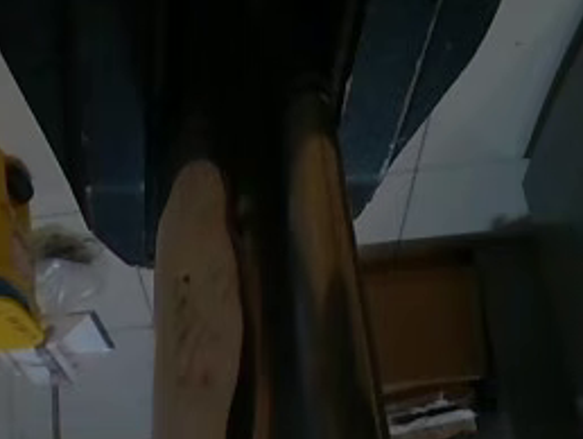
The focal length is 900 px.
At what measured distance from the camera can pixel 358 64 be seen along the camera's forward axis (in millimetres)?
76

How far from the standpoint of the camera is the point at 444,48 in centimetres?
7.5

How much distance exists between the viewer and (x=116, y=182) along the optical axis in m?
0.081

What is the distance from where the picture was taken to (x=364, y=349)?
0.225ft

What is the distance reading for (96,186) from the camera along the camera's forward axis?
0.080 meters

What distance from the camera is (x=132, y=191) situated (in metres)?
0.082

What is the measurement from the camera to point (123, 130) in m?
0.077

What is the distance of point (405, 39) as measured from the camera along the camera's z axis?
0.074 m
